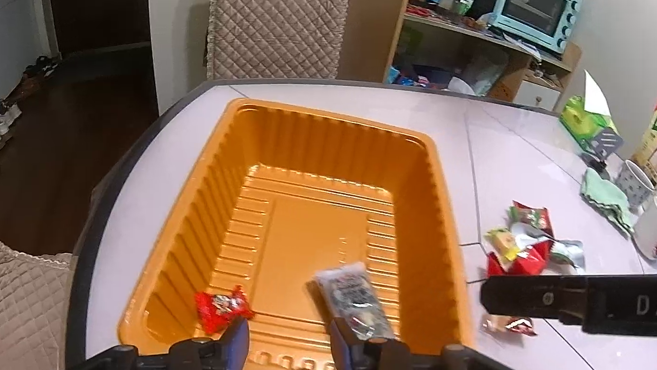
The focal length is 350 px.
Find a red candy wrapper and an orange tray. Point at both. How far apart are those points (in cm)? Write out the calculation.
Red candy wrapper: at (217, 309), depth ~ 25.0 cm
Orange tray: at (288, 194), depth ~ 35.8 cm
Offset in the image plane ~ 10.9 cm
Depth offset = 35.8 - 25.0 = 10.8 cm
Total distance = sqrt(offset in the image plane**2 + depth offset**2) = sqrt(10.9**2 + 10.8**2) = 15.3 cm
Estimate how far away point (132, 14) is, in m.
2.11
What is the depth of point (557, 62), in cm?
99.1
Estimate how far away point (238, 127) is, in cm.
34.2
